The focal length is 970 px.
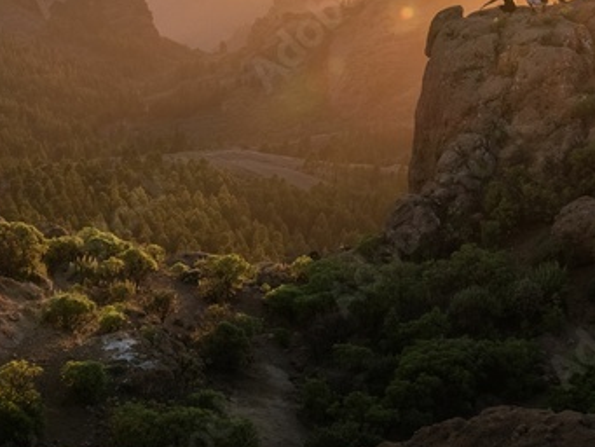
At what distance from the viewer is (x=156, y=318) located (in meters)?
31.2

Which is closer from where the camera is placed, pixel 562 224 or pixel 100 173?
pixel 562 224

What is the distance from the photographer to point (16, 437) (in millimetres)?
21277

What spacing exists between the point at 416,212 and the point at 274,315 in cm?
931

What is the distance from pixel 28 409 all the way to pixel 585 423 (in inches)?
495

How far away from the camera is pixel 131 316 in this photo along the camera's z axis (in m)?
30.5

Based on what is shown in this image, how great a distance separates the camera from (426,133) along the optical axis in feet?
164

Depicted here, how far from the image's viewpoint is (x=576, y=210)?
36.3 metres

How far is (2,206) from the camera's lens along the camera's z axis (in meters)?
52.6

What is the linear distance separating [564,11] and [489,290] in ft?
66.7

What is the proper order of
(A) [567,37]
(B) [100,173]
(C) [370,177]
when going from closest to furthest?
(A) [567,37] < (B) [100,173] < (C) [370,177]

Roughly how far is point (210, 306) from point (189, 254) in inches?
335

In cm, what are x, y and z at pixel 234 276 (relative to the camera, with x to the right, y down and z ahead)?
(-232, 192, 3554)

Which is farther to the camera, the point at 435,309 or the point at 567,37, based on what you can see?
the point at 567,37

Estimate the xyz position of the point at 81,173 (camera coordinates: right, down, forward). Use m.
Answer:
(-14.32, -3.29, 63.48)

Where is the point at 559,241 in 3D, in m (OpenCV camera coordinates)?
(9.41, 0.63, 36.00)

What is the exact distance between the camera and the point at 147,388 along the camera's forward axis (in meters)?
25.8

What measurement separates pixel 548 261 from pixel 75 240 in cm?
1714

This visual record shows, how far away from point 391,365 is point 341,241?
2796cm

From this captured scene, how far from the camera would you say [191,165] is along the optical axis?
71.9m

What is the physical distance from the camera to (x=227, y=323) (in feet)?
97.6

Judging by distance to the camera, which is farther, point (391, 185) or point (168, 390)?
point (391, 185)

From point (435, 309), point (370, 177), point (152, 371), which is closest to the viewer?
point (152, 371)
